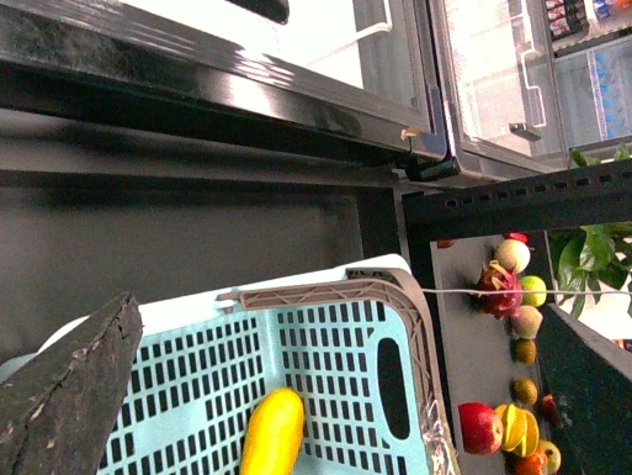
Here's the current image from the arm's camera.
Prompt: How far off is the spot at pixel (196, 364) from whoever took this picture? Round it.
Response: 0.54 meters.

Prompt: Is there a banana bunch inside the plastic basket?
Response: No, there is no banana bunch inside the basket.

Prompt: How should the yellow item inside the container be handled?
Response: It should be grasped gently around its sides so that its surface is not bruised.

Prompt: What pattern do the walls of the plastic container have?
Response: Rows of small slots

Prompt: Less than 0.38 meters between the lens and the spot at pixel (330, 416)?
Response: No.

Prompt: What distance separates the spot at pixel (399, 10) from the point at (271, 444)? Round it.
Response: 0.64 meters.

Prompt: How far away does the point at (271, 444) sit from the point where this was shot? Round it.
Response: 0.55 meters.

